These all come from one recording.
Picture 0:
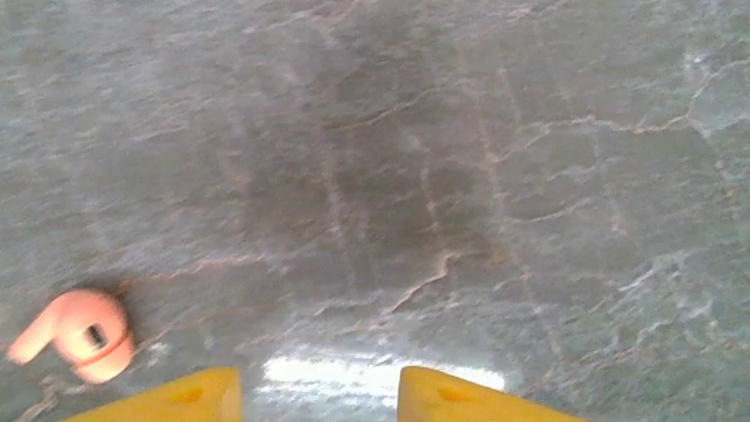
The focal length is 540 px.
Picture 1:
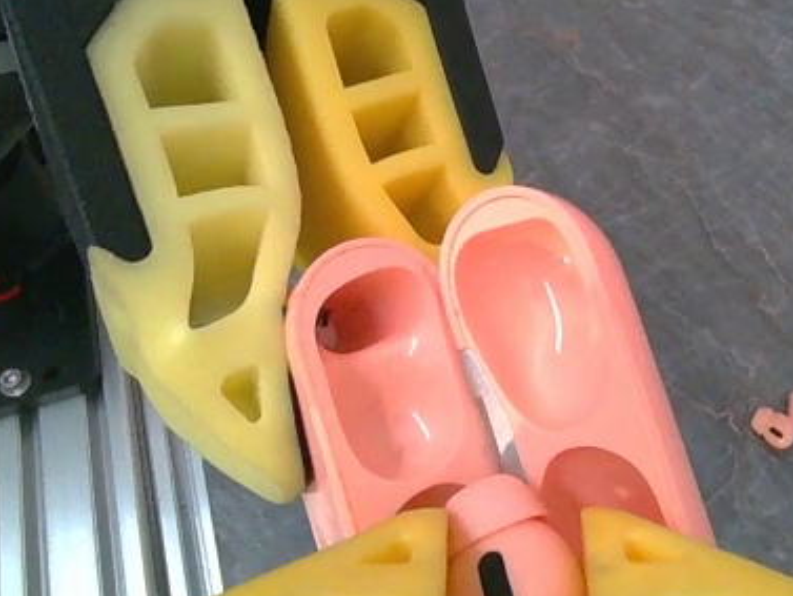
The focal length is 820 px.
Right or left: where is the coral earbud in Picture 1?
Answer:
right
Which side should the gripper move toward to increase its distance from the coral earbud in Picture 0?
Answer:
right
